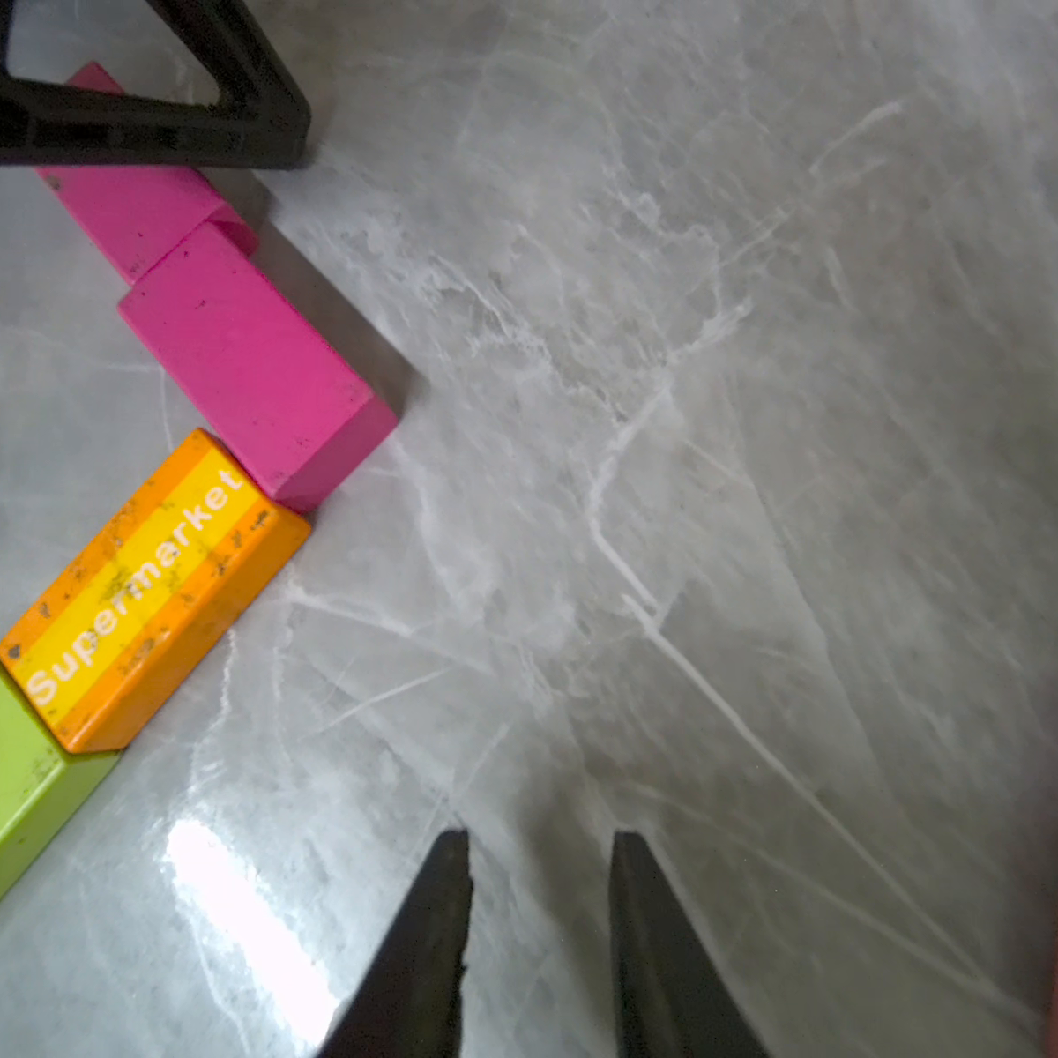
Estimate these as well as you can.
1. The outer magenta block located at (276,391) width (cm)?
Around 2.8 centimetres.
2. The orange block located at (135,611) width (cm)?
Around 3.1 centimetres.
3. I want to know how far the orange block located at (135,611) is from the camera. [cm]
Around 11.6 centimetres.
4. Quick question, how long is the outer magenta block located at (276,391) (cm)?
Around 6.2 centimetres.
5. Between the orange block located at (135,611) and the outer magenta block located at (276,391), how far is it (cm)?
Around 4.9 centimetres.
